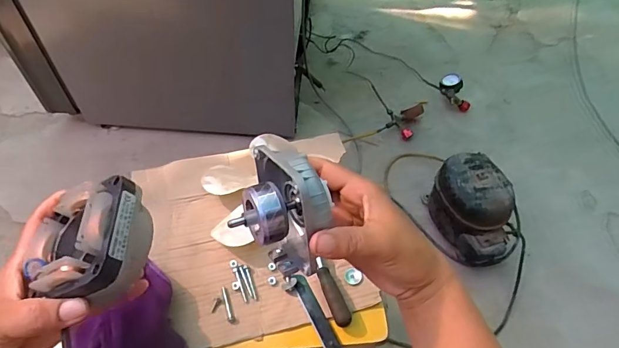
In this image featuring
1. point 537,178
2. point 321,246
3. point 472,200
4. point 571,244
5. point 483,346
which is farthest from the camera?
point 537,178

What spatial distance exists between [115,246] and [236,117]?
3.054 feet

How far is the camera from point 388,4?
1.622 meters

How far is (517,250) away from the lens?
3.027ft

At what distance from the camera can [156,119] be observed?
47.71 inches

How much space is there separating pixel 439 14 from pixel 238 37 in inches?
31.22

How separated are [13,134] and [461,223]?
123.2 centimetres

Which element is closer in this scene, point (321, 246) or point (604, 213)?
point (321, 246)

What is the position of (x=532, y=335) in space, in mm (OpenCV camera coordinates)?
(473, 342, 902)

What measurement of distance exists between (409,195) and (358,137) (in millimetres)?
210

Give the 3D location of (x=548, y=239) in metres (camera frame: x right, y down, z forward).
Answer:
(0.580, 0.159, 1.035)

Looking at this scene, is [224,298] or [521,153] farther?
[521,153]

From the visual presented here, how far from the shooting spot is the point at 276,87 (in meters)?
1.125

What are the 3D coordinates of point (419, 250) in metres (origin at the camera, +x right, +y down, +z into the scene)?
(0.083, 0.057, 0.319)

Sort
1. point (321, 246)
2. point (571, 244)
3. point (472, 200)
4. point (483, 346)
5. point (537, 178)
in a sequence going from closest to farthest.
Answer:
point (321, 246) < point (483, 346) < point (472, 200) < point (571, 244) < point (537, 178)

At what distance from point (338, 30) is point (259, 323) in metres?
1.211

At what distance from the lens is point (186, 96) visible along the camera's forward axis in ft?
3.842

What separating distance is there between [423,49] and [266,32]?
1.973ft

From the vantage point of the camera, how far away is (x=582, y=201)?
3.495 ft

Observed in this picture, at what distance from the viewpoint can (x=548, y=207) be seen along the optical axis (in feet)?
3.554

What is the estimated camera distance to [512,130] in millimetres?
1238

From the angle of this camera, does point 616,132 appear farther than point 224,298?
Yes

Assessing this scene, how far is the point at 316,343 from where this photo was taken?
466 mm
